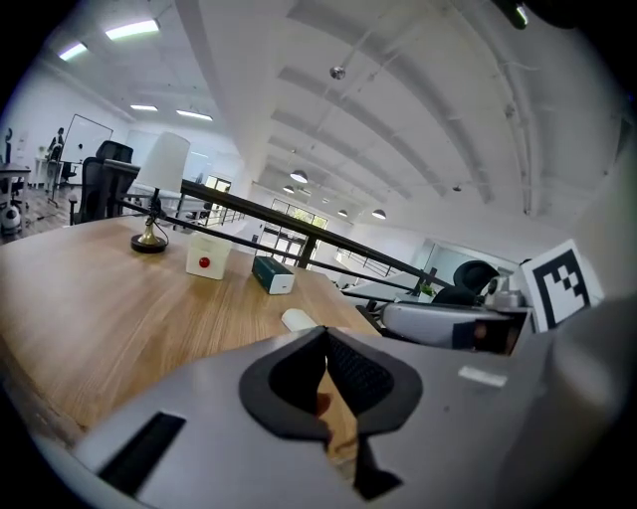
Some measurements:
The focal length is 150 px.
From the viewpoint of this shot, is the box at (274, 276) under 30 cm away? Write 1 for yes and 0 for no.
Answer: 0
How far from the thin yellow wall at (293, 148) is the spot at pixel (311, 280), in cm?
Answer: no thin yellow wall in view
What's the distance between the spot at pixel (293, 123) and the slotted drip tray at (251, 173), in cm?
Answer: not found
